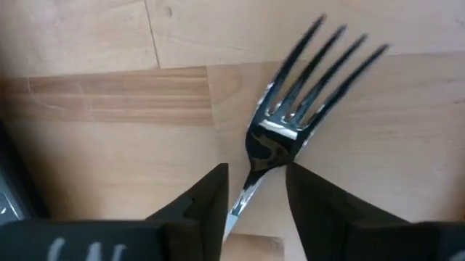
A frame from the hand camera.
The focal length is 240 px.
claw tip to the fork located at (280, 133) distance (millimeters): 22
